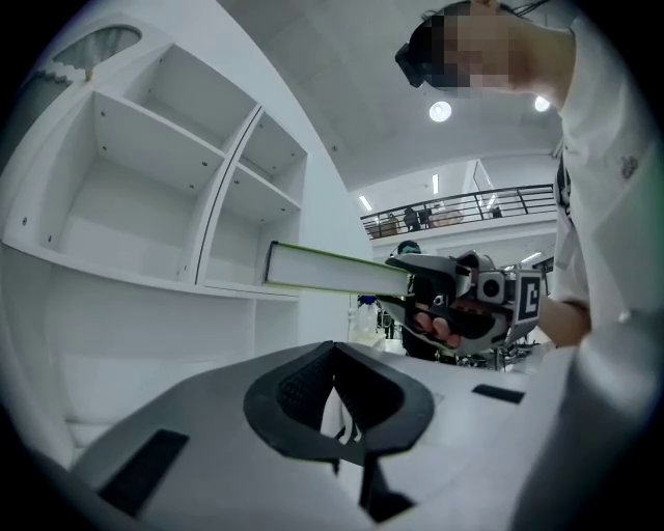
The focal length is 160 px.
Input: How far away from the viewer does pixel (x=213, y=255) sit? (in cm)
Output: 46.2 cm
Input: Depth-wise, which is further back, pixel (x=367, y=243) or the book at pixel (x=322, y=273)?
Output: Pixel (x=367, y=243)
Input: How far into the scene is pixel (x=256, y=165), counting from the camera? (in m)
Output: 0.636 m
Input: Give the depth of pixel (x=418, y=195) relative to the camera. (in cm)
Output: 489.0 cm
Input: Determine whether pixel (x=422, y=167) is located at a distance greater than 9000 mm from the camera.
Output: Nope
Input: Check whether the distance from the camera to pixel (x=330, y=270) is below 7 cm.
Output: Nope
